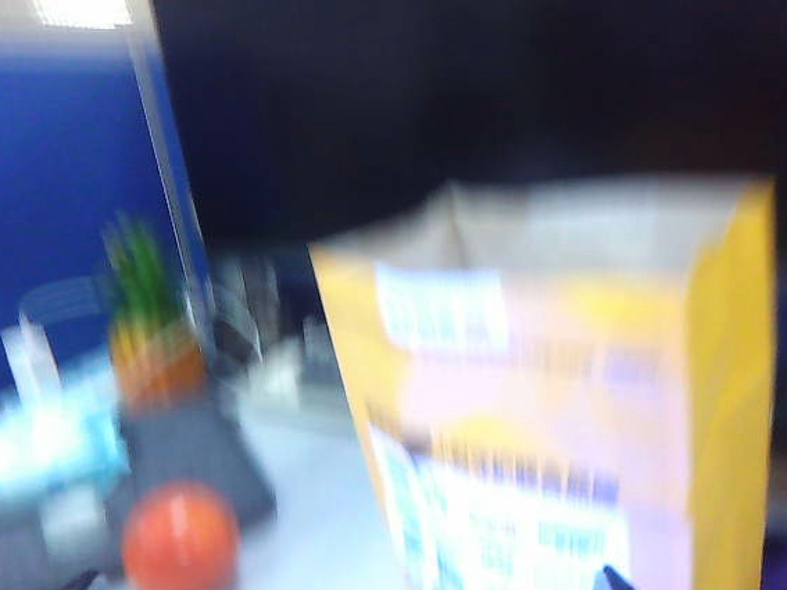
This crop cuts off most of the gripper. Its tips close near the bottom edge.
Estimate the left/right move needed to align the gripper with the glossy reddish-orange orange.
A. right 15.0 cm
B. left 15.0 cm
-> B.
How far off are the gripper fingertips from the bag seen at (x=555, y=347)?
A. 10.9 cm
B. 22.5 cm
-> A.
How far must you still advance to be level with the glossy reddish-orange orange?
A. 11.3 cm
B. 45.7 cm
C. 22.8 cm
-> C.
